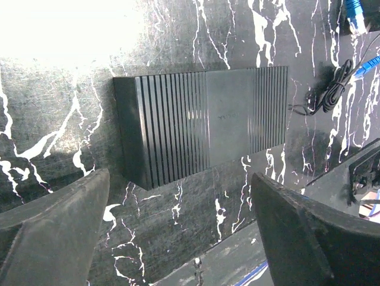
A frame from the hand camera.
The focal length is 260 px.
Could you estimate how far the switch @ <209, 123> is from the camera in mm?
Answer:
around 172 millimetres
Give the range difference of the surface at <177, 252> relative to the surface at <198, 133>. (in mm)
Answer:
around 42 millimetres
Estimate how far from the lens the surface at <231, 43> is. (in mm)
Answer:
around 206 millimetres
need distance the switch @ <209, 123> to the surface at <177, 252>
(in mm)
Answer:
around 113 millimetres
which one closer to camera, the surface at <94, 141> or the surface at <17, 86>?
Answer:
the surface at <17, 86>
